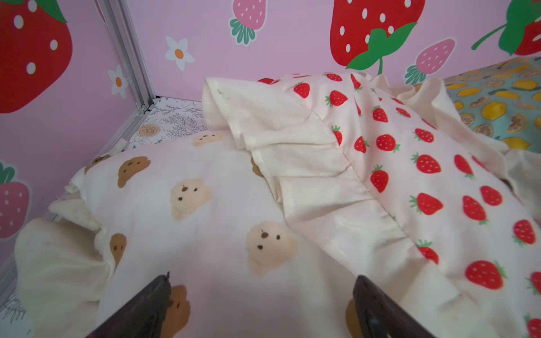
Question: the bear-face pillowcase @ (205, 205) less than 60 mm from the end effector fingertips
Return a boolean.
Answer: False

